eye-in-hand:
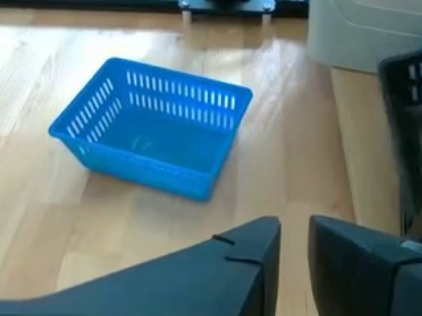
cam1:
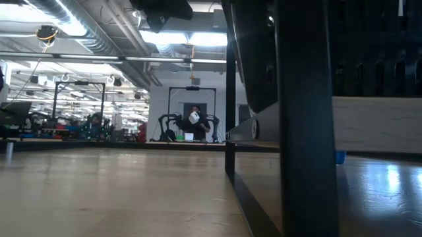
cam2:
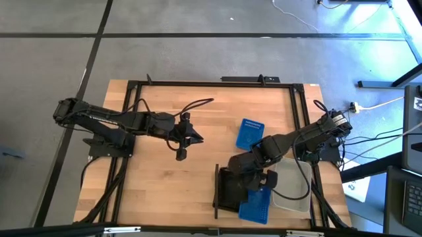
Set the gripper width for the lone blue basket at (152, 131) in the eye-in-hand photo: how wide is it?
About 16.1 cm across.
